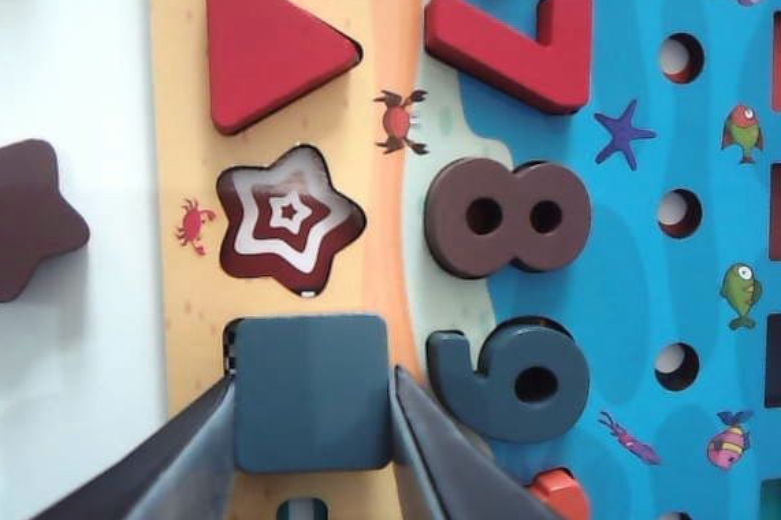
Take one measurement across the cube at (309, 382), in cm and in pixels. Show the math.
Real size ≈ 3.1 cm
Edge pixels: (307, 316), (313, 471)
Size in the image = √((313 - 307)² + (471 - 316)²) = 155 px
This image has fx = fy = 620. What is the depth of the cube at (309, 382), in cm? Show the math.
Depth = focal length × real size / size in the image = 620 × 3.1 / 155 = 12.4 cm
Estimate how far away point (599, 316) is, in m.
0.155
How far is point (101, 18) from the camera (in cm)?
13.5
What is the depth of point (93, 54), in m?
0.135
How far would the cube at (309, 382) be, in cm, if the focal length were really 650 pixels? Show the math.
Depth = focal length × real size / size in the image = 650 × 3.1 / 155 = 13.0 cm
